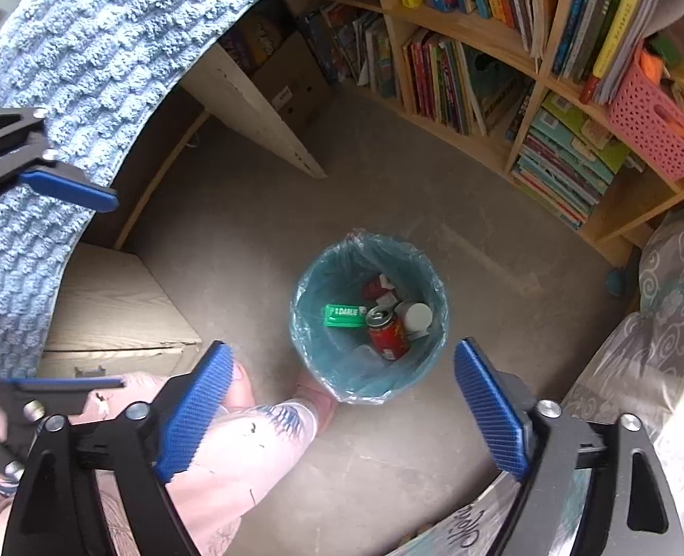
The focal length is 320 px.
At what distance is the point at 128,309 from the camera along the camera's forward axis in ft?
2.237

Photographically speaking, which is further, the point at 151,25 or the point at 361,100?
the point at 361,100

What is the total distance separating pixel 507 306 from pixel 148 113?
0.733 meters

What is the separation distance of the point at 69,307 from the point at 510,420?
0.759 meters

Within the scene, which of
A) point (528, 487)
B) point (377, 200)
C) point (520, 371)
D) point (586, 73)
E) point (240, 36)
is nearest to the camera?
point (528, 487)

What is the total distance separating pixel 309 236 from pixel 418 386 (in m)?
0.444

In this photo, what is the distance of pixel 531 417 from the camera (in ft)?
0.227

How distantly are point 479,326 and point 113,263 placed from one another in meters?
1.001

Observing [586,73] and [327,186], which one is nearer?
[586,73]

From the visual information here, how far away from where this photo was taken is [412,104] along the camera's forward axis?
697mm

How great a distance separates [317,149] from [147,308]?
2.071 ft

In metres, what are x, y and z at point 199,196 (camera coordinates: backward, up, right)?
(-0.898, 0.243, -0.436)

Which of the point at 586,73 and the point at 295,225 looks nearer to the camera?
the point at 586,73

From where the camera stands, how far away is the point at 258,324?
2.639ft

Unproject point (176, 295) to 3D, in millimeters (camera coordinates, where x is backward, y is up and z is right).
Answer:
(-882, -57, -496)

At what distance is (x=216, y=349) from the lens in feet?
0.341

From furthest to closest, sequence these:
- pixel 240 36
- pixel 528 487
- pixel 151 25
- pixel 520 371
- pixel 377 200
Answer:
pixel 377 200, pixel 520 371, pixel 240 36, pixel 151 25, pixel 528 487

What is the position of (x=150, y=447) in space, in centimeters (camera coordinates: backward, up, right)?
(-6.2, -4.3, -4.7)

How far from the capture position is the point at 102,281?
0.681 meters

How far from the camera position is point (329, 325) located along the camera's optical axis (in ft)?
1.988

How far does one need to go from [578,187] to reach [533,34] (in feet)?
1.147

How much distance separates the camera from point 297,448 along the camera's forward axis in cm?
48.9

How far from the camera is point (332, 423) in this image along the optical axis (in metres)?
0.726
